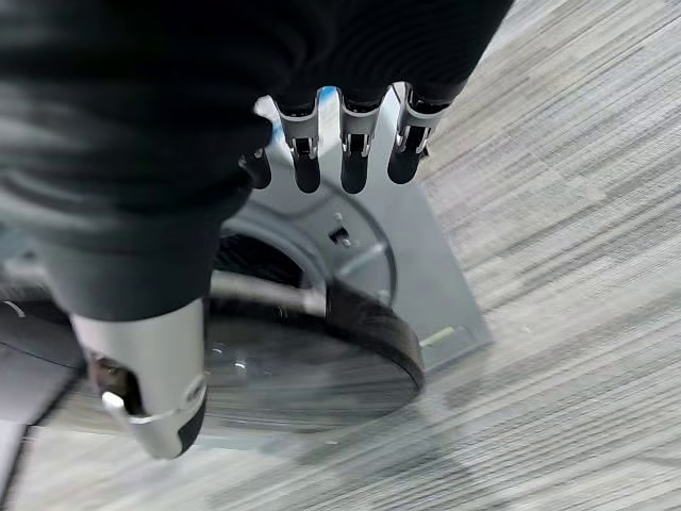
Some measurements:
Prompt: How far off is point (x=590, y=87) from whoever took this picture, in centimetres? Reply in plain English.
Response: I'd say 57.5 centimetres.

Prompt: Of point (x=160, y=439) and point (x=233, y=158), which lies nearer to the camera? Reply in plain English.
Response: Should be point (x=233, y=158).

Prompt: Of point (x=113, y=224) and point (x=584, y=275), which sits deeper in the scene? Reply in plain English.
Response: Point (x=584, y=275), by depth.

Prompt: Judging from the image, how far is point (x=592, y=343) from point (x=492, y=317), in centimetres? Reply in plain English.
Response: They're about 14.2 centimetres apart.

Prompt: If you measured straight from point (x=590, y=87) to point (x=584, y=275) with a ruler, what would you get, in centimetres? Reply in plain English.
Response: Approximately 32.7 centimetres.

Prompt: Compute the depth of point (x=492, y=317) in camera coordinates. Measure in centimetres. Reply in plain English.
Response: 57.6 centimetres from the camera.

Prompt: Give me the depth of point (x=592, y=343). Measure in centimetres. Reply in plain English.
Response: About 51.8 centimetres from the camera.

